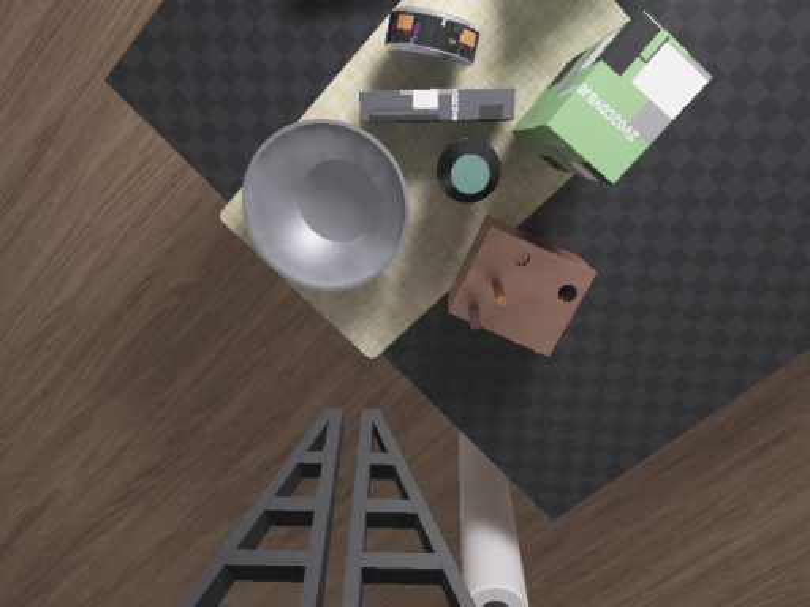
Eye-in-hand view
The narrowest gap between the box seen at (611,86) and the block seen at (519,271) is 7.2 cm.
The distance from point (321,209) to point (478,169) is 22.8 cm.
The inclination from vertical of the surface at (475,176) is 90 deg.
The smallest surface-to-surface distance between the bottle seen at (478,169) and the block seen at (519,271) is 2.9 cm.
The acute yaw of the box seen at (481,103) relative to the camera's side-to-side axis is 1 deg.
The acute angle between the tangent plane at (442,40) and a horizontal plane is 16 deg.
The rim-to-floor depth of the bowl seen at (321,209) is 6.4 cm.
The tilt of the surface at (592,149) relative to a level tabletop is 0 deg.
